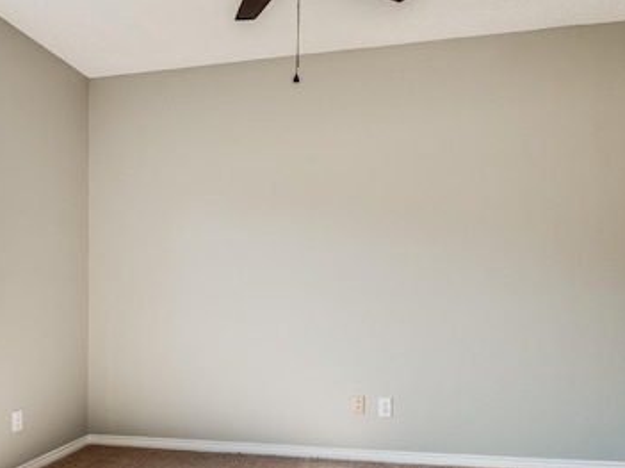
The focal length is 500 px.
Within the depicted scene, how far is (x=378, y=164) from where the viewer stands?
3376 mm

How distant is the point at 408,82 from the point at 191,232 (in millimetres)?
1757

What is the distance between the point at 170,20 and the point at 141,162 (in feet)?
3.36

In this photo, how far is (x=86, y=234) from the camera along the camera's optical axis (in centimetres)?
355

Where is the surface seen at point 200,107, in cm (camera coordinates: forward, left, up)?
(358, 80, 87)

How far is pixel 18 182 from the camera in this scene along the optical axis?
2919 mm

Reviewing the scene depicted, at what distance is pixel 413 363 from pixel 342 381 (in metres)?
0.48

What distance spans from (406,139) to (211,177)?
134cm

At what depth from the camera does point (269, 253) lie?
11.1 ft

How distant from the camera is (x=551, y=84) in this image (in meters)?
3.30

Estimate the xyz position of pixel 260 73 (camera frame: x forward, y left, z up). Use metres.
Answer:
(3.54, 0.37, 1.08)

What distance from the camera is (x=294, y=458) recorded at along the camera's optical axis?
318cm

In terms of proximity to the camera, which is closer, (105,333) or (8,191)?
(8,191)

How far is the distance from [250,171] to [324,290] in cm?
97

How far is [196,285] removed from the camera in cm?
345

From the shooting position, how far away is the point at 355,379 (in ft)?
10.6

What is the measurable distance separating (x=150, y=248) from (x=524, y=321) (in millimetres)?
2548

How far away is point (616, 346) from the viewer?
3.07 m

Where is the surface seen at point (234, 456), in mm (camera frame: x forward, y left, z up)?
(3196, 536, -1513)

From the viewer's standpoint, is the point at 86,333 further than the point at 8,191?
Yes
